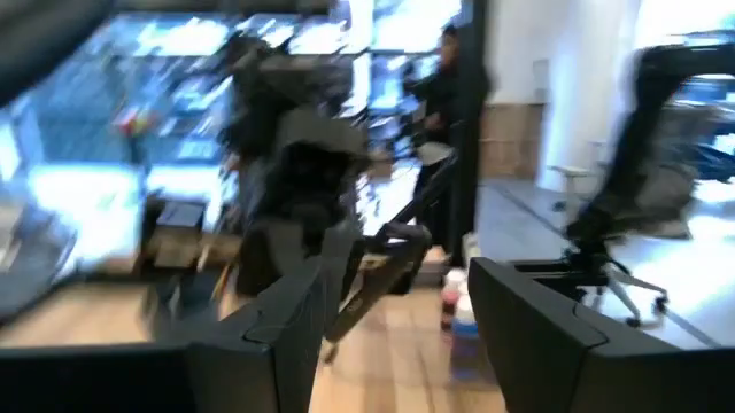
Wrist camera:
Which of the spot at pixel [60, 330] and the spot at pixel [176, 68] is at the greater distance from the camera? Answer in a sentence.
The more distant is the spot at pixel [176, 68].
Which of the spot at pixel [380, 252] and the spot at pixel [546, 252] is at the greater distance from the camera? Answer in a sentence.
The more distant is the spot at pixel [546, 252].
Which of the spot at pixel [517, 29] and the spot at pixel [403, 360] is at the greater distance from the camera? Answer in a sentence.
The more distant is the spot at pixel [517, 29].
